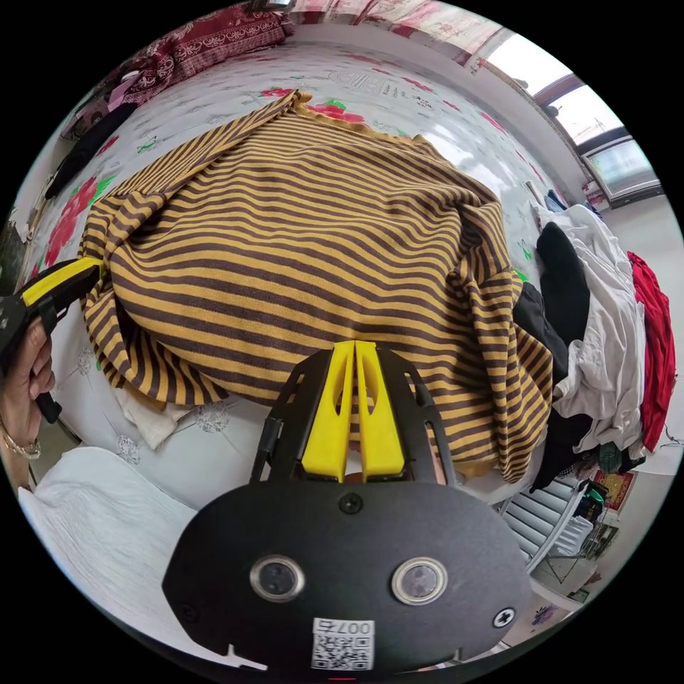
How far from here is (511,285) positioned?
145 millimetres

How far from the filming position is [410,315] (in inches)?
5.94

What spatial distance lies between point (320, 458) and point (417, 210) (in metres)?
0.228

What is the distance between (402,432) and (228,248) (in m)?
0.143

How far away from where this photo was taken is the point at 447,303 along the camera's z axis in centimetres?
17.3

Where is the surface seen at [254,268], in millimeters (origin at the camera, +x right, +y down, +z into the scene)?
(-56, -51, 112)

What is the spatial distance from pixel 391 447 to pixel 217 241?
153 millimetres

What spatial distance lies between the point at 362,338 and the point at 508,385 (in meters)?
0.151

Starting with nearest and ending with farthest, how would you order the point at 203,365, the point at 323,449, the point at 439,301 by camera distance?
the point at 323,449 → the point at 203,365 → the point at 439,301

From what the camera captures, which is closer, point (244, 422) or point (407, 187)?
point (244, 422)

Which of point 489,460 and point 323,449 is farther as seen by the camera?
point 489,460

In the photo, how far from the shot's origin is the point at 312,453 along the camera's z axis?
2.44 inches

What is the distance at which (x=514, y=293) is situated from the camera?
170 millimetres

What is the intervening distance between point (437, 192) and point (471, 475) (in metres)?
0.307

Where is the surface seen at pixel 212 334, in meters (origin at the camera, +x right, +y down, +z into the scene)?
(-0.079, -0.008, 0.104)

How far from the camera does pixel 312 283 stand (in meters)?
0.126

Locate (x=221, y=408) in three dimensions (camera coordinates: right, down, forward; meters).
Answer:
(-0.092, 0.045, 0.128)

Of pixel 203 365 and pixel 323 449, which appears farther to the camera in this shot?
pixel 203 365

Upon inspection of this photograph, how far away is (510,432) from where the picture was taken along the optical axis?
0.142 meters

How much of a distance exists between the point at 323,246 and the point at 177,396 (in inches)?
5.79

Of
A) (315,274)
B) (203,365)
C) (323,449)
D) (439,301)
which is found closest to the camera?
(323,449)

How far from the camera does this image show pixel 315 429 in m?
0.070

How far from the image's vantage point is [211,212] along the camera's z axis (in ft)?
0.405
